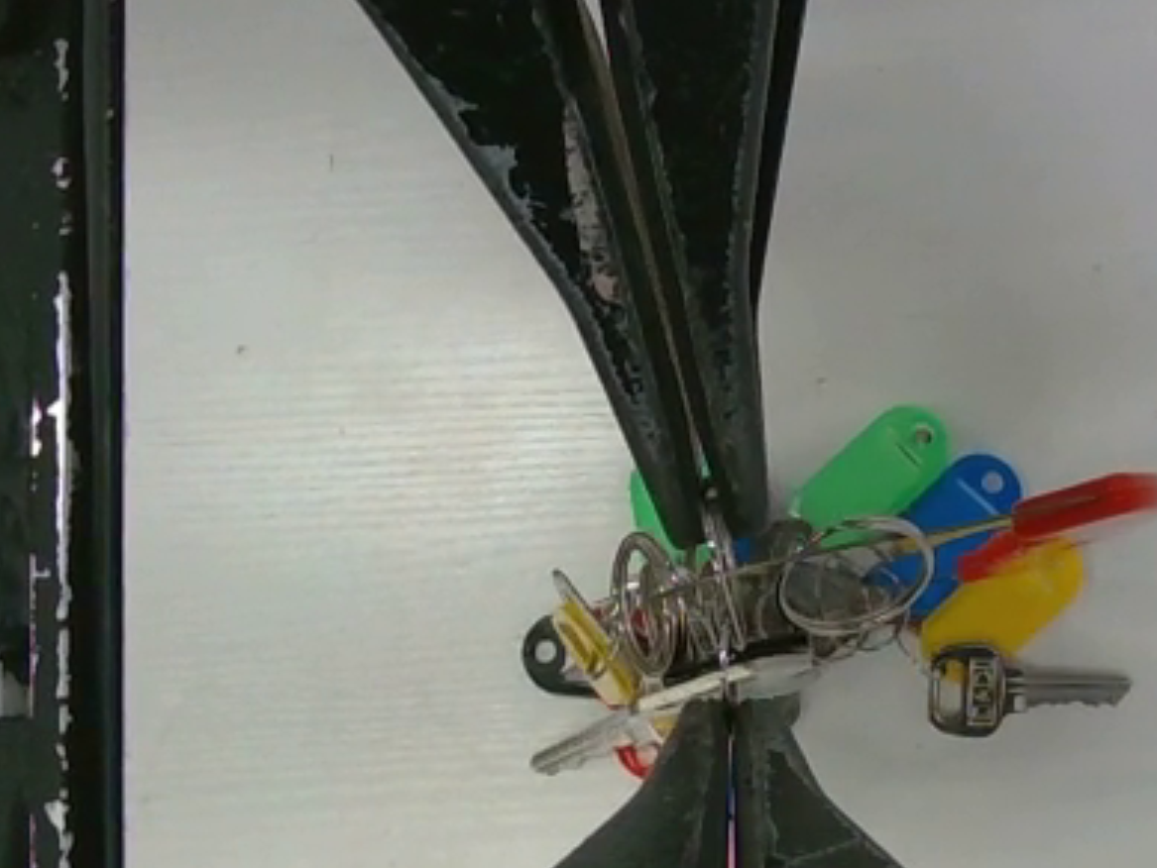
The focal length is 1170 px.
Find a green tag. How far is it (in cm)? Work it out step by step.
Pixel: (890, 459)
Edge pixels: (844, 445), (905, 506)
Span in the image = √((905 - 844)² + (506 - 445)²) = 86 px
Physical span ≈ 2.2 cm
Depth = focal length · physical span / span in the image = 1170 · 2.2 / 86 = 29.9 cm
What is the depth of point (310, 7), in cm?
32.4
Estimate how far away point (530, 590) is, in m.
0.305
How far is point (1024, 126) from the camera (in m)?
0.314
